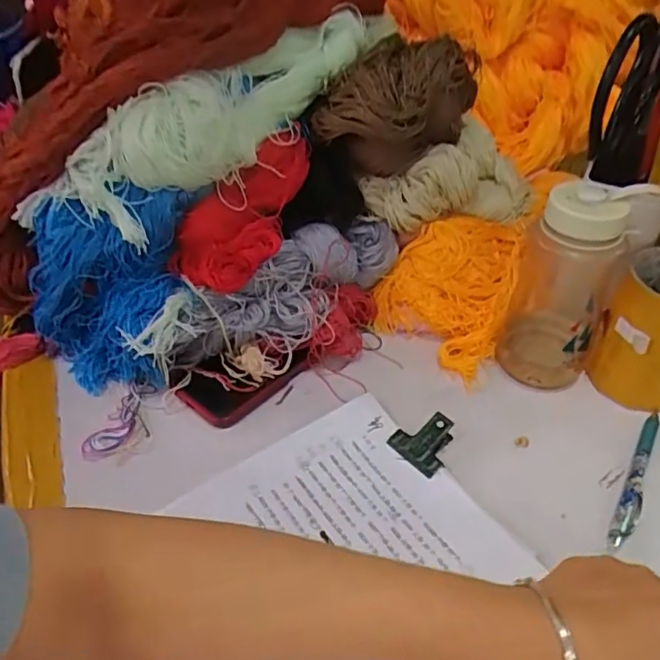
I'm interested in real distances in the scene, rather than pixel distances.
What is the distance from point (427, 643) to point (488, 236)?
0.42 metres

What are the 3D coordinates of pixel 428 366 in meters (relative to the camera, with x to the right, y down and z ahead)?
(0.093, 0.034, 0.558)

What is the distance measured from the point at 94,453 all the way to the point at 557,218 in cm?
41.6

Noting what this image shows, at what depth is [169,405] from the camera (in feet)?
1.71

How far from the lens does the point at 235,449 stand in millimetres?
492

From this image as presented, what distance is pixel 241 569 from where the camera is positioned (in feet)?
0.97

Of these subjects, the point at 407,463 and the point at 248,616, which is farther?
the point at 407,463

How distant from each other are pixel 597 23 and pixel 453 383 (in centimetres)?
51.2

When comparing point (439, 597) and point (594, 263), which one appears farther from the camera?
point (594, 263)

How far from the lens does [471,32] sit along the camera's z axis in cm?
71.2

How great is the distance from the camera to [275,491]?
459 mm

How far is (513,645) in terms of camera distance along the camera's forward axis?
0.940 ft

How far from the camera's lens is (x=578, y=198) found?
1.484ft

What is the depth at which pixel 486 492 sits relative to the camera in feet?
1.51

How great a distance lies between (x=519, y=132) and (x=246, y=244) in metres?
0.41

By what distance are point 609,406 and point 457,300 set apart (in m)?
0.17

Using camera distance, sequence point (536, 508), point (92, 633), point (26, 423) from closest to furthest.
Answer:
1. point (92, 633)
2. point (536, 508)
3. point (26, 423)

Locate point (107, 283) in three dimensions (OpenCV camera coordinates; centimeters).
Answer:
(-20.2, -4.2, 53.5)

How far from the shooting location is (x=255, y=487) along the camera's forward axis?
1.515 ft

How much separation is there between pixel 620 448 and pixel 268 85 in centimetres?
45.1

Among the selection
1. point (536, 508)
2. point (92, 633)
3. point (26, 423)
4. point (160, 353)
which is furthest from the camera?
point (26, 423)

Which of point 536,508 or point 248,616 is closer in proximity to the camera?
point 248,616

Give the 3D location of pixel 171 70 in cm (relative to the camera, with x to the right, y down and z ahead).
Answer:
(-13.4, -22.0, 49.9)
